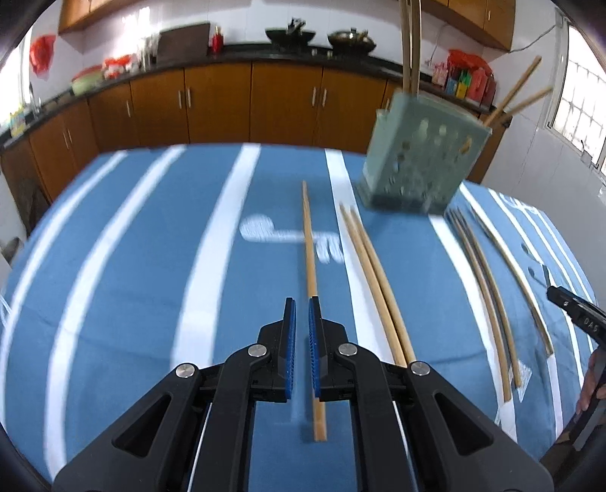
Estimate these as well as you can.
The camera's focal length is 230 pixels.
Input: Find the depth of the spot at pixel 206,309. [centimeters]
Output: 16.0
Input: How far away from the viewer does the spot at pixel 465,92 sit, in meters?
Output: 1.245
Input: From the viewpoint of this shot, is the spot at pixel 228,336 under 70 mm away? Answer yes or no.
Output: No.
